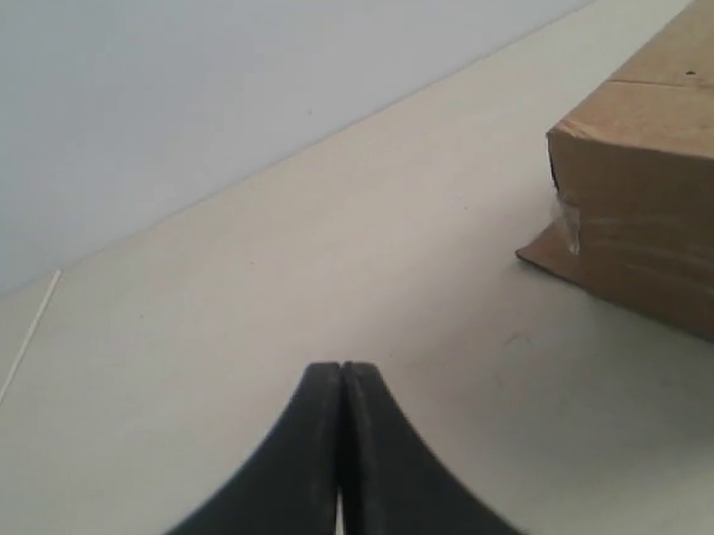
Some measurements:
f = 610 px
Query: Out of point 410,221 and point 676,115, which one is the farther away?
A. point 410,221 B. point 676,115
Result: A
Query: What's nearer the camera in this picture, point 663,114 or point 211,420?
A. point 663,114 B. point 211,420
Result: A
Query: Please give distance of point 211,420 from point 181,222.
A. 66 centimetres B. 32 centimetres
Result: B
